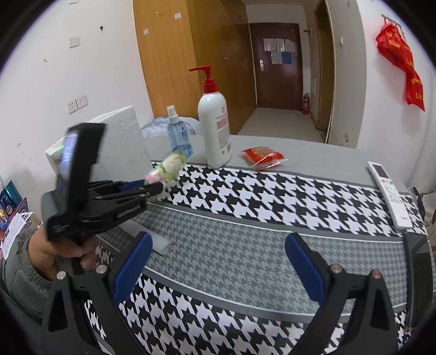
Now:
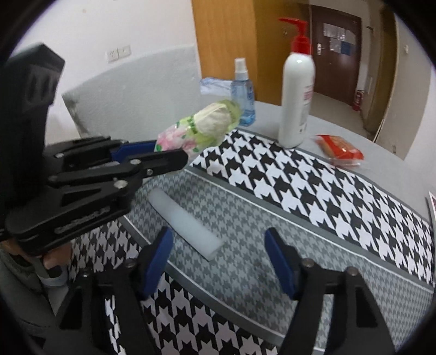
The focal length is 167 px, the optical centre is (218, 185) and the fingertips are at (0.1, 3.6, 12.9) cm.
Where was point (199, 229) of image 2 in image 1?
[155, 237]
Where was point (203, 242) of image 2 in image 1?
[157, 243]
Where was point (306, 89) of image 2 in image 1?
[218, 120]
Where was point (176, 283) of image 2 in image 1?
[144, 275]
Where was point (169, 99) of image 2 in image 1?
[121, 152]
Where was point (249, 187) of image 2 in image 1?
[187, 203]
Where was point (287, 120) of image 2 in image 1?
[208, 148]
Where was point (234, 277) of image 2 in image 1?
[181, 262]
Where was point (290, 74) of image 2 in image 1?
[202, 111]
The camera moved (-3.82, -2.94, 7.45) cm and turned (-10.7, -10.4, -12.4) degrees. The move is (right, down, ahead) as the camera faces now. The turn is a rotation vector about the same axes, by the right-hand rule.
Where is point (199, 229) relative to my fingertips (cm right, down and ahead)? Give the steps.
Match in image 1: (155, 237)
Lens distortion: too large to triangulate
Depth by eye ~ 15.4 cm
Right of the camera = (x - centre x) * depth / focal length = (199 - 218) * 15.4 / 167 = -1.8 cm
Down from the camera = (y - centre y) * depth / focal length = (229 - 185) * 15.4 / 167 = 4.1 cm
From the fingertips = (right, down, depth) - fingertips = (-1.8, 4.1, 15.4) - (0.1, 3.6, 12.9) = (-1.9, 0.5, 2.5) cm
Would closing now pinch that exact spot? no
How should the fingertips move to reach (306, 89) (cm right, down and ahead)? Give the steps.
Match in image 1: (218, 120)
Lens distortion: too large to triangulate
Depth by eye ~ 17.2 cm
Right of the camera ~ 11.8 cm
Down from the camera ~ -12.7 cm
From the fingertips = (right, down, depth) - fingertips = (11.8, -12.7, 17.2) - (0.1, 3.6, 12.9) = (11.7, -16.3, 4.3) cm
Would closing now pinch that exact spot? no
